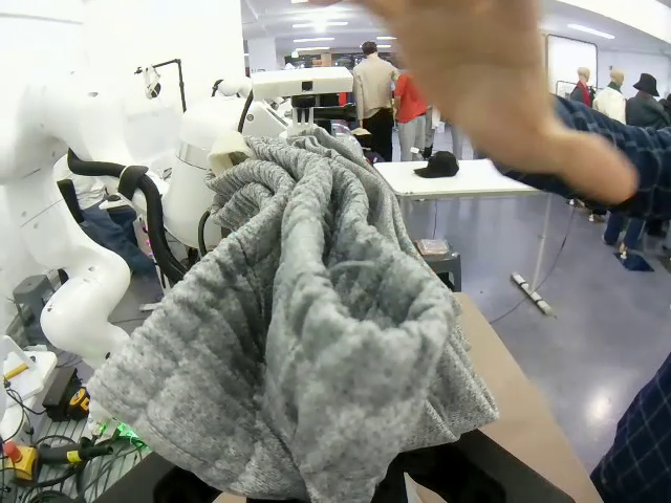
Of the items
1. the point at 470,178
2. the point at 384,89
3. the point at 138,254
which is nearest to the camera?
the point at 470,178

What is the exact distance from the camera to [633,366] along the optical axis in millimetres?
1629

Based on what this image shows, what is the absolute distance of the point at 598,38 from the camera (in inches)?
155.69

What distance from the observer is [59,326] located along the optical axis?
514 millimetres

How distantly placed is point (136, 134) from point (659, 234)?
4.824m

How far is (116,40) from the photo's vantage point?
9.842 feet

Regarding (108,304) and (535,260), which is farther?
(535,260)

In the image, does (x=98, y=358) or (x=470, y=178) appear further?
(x=470, y=178)

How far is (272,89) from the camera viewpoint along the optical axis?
26.1 centimetres

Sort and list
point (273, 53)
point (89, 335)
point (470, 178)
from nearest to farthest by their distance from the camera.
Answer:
1. point (89, 335)
2. point (470, 178)
3. point (273, 53)

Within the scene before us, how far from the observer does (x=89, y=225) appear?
2.319 m

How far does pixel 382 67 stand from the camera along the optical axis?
144.43 inches

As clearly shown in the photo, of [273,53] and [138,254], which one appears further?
[273,53]

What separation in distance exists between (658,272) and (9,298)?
17.064 feet

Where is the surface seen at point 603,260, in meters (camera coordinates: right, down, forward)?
(2.251, -0.013, 2.653)

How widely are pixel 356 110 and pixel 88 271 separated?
3710 mm

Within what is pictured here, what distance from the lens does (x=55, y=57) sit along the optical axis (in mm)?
2517

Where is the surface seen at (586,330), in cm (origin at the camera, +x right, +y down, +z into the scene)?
(154.4, 42.4, 196.5)

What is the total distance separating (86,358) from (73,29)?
4.002 metres

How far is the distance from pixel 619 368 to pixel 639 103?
89.23 inches

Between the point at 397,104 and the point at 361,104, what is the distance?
16.55 inches

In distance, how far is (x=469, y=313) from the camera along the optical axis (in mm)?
859

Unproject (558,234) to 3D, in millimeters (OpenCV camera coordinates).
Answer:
(2076, -259, 3134)
